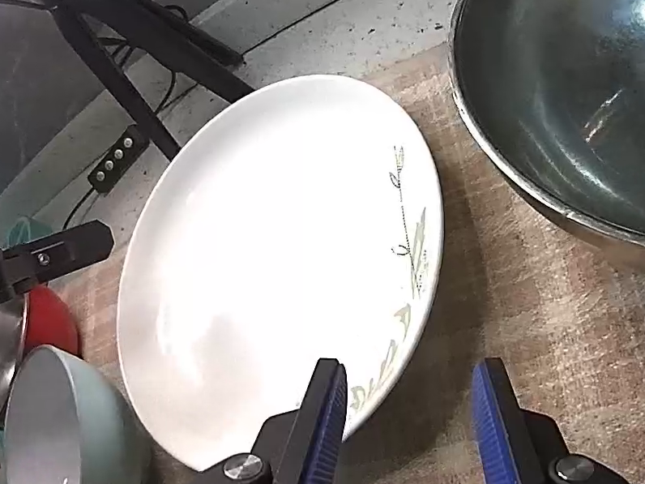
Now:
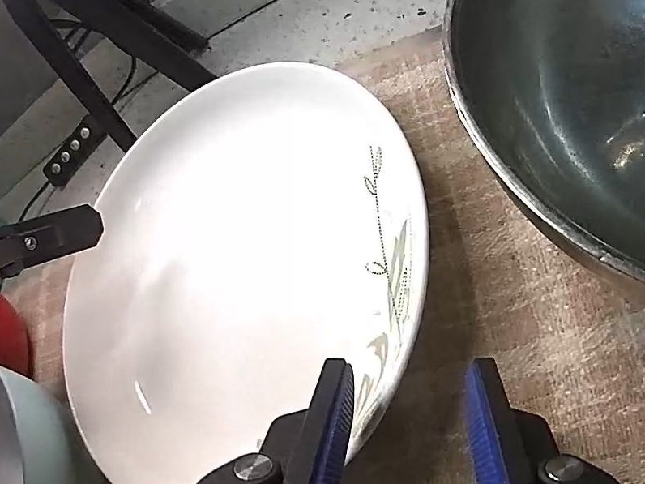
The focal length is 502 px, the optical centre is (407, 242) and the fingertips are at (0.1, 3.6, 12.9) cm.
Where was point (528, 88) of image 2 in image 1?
[524, 93]
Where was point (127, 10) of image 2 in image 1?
[168, 29]
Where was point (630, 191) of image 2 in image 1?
[619, 178]
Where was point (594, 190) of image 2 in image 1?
[586, 177]
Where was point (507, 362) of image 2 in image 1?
[513, 326]
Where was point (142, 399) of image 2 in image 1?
[190, 378]
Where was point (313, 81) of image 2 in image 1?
[339, 92]
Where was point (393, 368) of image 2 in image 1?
[412, 335]
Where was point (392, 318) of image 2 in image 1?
[414, 290]
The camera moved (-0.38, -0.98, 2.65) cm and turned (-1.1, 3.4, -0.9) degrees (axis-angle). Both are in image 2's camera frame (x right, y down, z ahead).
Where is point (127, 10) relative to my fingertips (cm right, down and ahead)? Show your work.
In image 1: (168, 29)
Lens distortion: too large to triangulate
Depth by eye ≈ 21.0 cm
Right of the camera ≈ -14.5 cm
Down from the camera ≈ -12.0 cm
From the fingertips = (right, down, depth) − fingertips = (-14.5, -12.0, 21.0) − (0.1, 3.6, 12.9) = (-14.6, -15.6, 8.1) cm
Would the fingertips close on that exact spot? no
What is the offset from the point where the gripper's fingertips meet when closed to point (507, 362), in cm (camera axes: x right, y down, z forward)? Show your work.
In image 1: (513, 326)
Lens distortion: small
Without the rotation = (513, 326) rotated by (1.1, -3.4, 0.9) degrees = (481, 317)
Parallax in y = 317 − 362 = -45 px
Pixels from centre = 317 − 242 = 75 px
Depth = (focal length × move down − pixels from centre × move ahead) ÷ parallax = (502 × (-0.98) − 75 × 2.65) ÷ (-45) = (-491.96 − 198.75) ÷ (-45) = -690.71 ÷ (-45) = 15.3 cm
Right of the camera ≈ 3.2 cm
Down from the camera ≈ 3.8 cm
From the fingertips = (right, down, depth) − fingertips = (3.2, 3.8, 15.3) − (0.1, 3.6, 12.9) = (3.1, 0.2, 2.4) cm
Would the fingertips close on that exact spot? no
